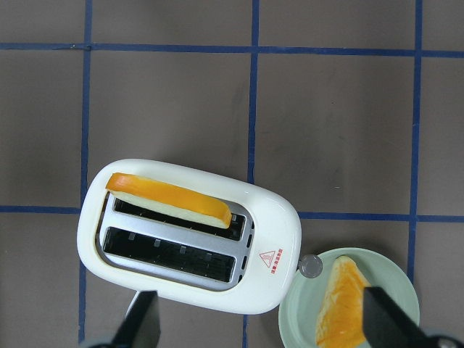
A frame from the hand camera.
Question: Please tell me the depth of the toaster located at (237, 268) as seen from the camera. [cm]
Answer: 33.4 cm or so.

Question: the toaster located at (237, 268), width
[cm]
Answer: My estimate is 13.0 cm.

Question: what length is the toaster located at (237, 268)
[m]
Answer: It's about 0.223 m long.

